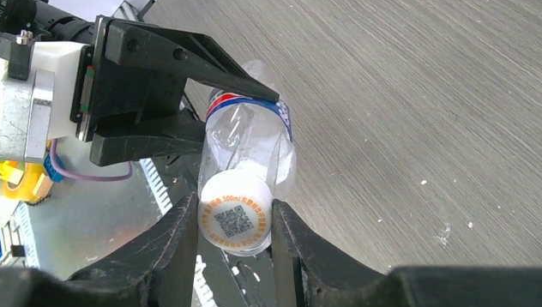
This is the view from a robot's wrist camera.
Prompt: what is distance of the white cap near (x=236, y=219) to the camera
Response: Approximately 14.2 cm.

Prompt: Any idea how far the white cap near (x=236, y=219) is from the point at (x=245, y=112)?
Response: Approximately 10.3 cm.

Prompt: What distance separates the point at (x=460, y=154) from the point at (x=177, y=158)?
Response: Approximately 39.5 cm.

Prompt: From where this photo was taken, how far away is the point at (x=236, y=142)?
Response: Approximately 21.0 cm.

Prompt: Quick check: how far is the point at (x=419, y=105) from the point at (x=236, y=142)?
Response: Approximately 29.1 cm.

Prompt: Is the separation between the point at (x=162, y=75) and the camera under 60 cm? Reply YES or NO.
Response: YES.

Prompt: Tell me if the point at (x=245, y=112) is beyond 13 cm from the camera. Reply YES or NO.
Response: YES.

